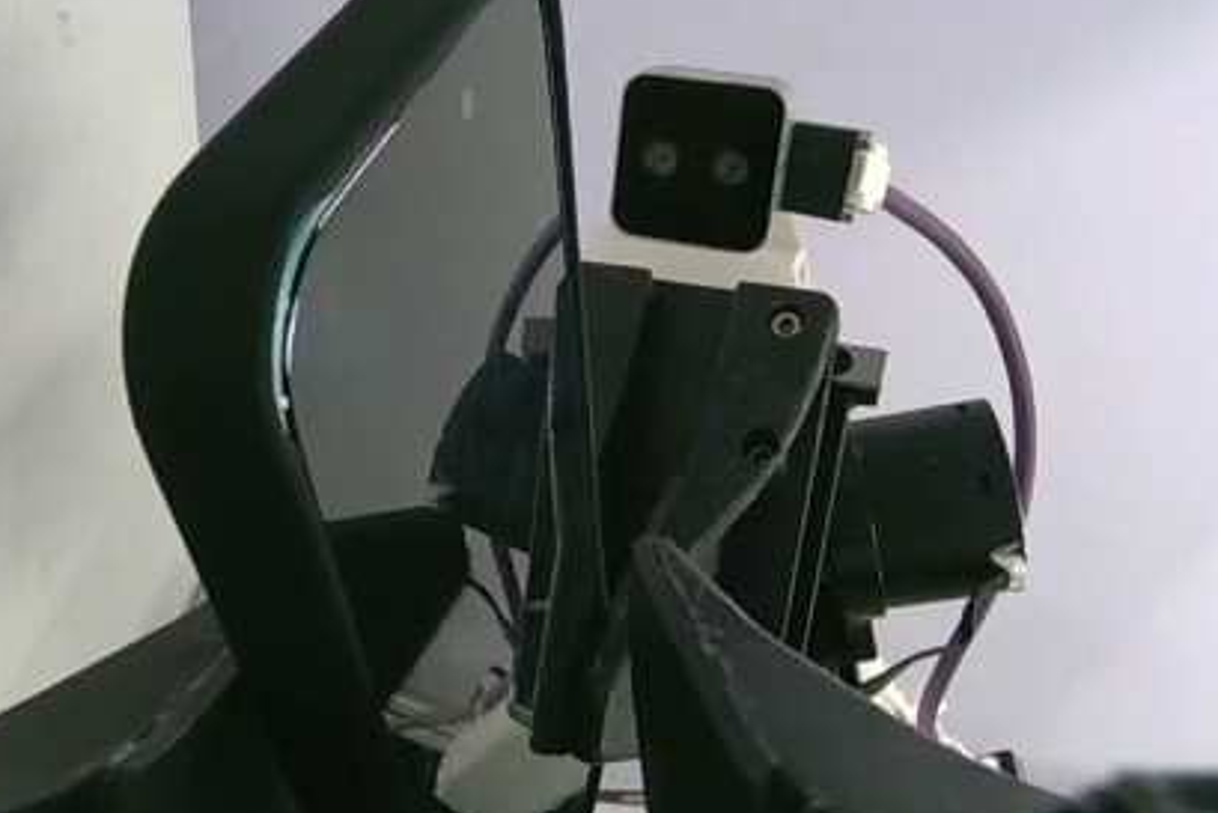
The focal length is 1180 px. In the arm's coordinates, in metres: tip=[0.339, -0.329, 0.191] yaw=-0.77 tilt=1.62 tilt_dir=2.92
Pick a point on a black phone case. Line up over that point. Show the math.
Black phone case: pixel (218, 436)
Where the gripper would land: left of the image
Error right in the image ≈ 0.064 m
Error up in the image ≈ -0.041 m
Image right, in the arm's axes = (cos(yaw), sin(yaw)) = (cos(-0.77), sin(-0.77)) = (0.718, -0.696)
Image up, in the arm's axes = (-sin(yaw), cos(yaw)) = (0.696, 0.718)
Move = error right × image right + error up × image up = 0.064 × (0.718, -0.696) + (-0.041) × (0.696, 0.718) = (0.017, -0.074) m
Target = tip + move = (0.339, -0.329) + (0.017, -0.074) = (0.356, -0.403) m
Length of the move = √(0.017² + (-0.074)²) = 0.076 m
Lined up before the move (within 0.02 m)? 0.076 ≥ 0.02, so no
